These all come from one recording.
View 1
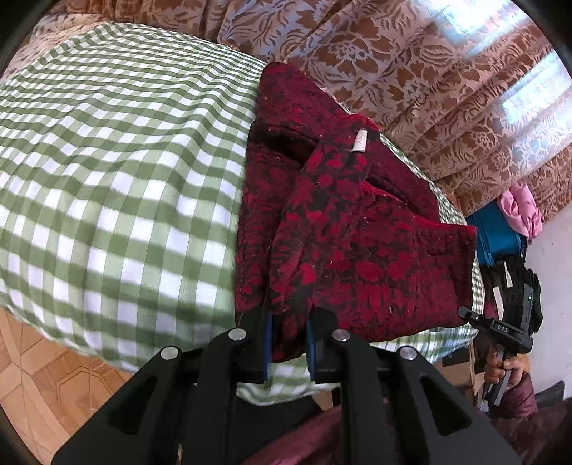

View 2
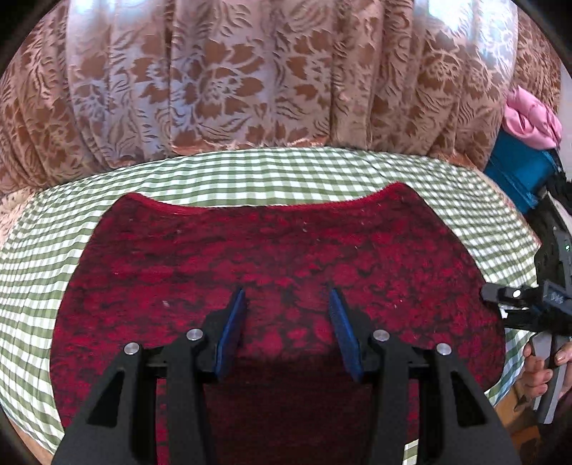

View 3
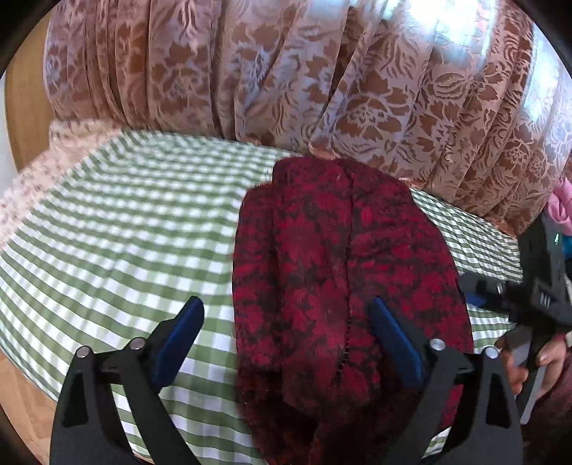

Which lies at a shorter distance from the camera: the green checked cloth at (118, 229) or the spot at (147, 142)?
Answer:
The green checked cloth at (118, 229).
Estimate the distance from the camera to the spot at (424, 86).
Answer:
35.1 cm.
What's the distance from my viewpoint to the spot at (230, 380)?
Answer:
14.6 cm.
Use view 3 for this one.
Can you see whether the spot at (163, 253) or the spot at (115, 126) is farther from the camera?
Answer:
The spot at (115, 126).
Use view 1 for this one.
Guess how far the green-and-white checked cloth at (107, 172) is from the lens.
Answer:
12.5 cm.
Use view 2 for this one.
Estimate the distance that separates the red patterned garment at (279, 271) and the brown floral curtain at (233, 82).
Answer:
39.9 cm.
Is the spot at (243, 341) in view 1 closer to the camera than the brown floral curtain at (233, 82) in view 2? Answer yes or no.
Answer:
Yes.
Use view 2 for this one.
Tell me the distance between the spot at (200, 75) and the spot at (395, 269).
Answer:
48.2 cm.
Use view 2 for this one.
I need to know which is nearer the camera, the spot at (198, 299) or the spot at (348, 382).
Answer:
The spot at (348, 382).
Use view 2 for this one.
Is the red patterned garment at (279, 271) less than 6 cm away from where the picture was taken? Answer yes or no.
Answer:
No.
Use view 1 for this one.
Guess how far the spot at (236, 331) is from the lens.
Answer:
7.8 cm.
